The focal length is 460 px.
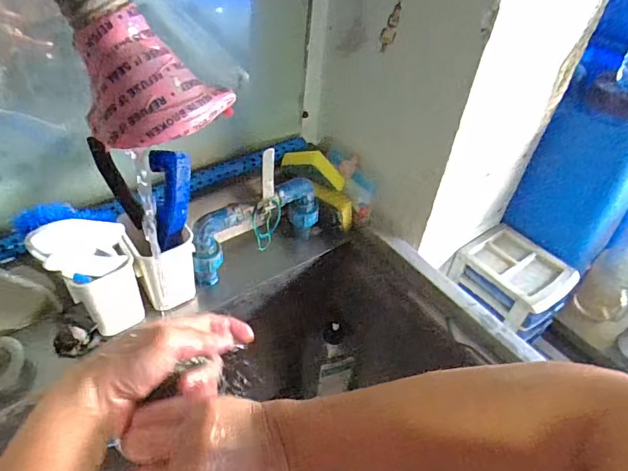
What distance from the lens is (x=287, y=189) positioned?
0.642 meters

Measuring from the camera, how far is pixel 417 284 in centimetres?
66.6

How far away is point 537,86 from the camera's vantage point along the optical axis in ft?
2.244

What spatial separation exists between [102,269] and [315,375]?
475 mm

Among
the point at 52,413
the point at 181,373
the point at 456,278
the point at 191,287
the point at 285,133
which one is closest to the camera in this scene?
the point at 52,413

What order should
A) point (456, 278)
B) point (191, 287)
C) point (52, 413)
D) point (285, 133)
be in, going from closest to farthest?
point (52, 413) → point (191, 287) → point (285, 133) → point (456, 278)

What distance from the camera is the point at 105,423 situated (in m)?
0.294

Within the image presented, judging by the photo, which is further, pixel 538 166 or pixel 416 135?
pixel 538 166

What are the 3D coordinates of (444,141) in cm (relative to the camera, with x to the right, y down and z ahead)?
(16.8, -12.1, 59.0)

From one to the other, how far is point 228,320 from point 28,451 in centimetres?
17.6

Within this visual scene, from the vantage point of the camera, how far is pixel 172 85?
0.202 metres

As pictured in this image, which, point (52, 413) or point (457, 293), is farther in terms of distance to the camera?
point (457, 293)

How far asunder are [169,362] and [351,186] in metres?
0.467

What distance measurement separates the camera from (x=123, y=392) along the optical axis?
30.1 cm

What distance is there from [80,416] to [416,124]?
511mm

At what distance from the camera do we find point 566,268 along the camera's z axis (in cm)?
80.7

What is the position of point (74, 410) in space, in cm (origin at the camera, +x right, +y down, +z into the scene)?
(-15.0, 10.9, 28.3)

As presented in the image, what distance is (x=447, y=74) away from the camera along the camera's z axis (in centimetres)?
54.9

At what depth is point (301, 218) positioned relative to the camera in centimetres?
68.4

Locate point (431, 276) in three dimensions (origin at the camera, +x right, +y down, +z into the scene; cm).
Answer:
(16.8, 5.8, 65.4)

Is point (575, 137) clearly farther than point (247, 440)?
Yes

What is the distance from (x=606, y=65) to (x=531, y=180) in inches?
9.17

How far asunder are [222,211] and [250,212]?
0.123 ft
